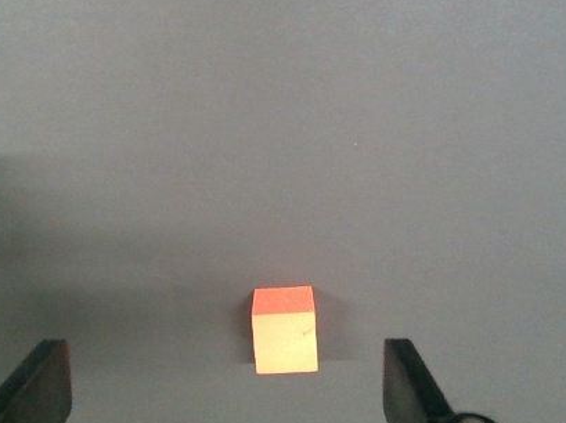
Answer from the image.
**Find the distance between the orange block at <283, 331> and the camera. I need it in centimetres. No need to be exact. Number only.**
53

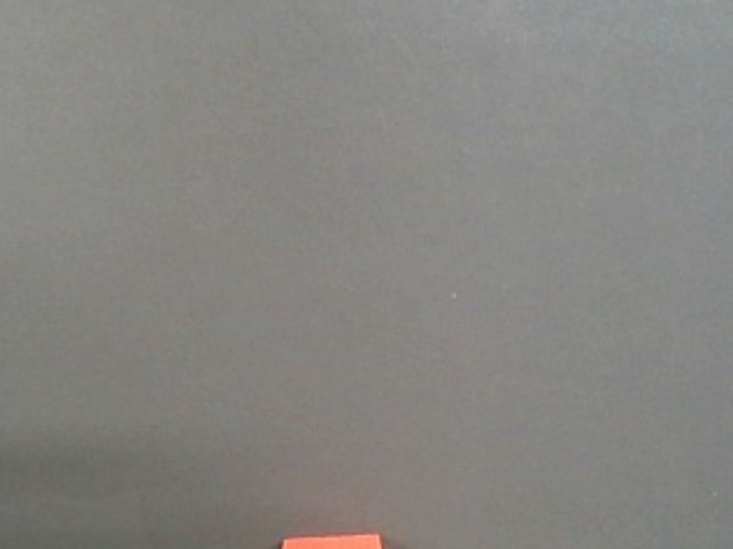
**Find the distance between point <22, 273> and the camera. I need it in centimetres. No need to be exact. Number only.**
52

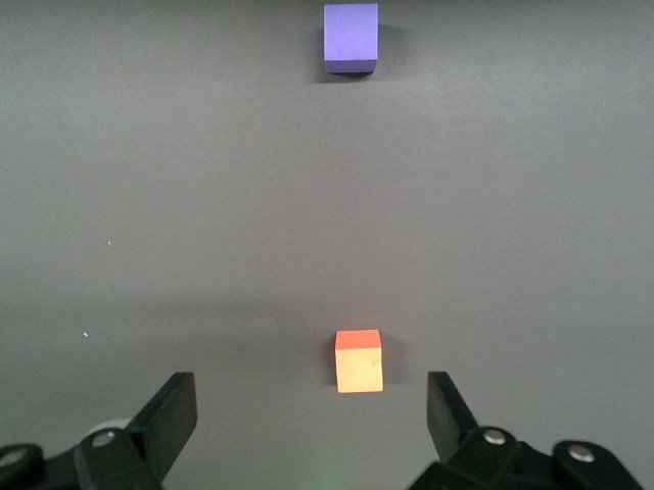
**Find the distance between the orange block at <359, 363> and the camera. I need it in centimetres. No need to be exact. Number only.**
52

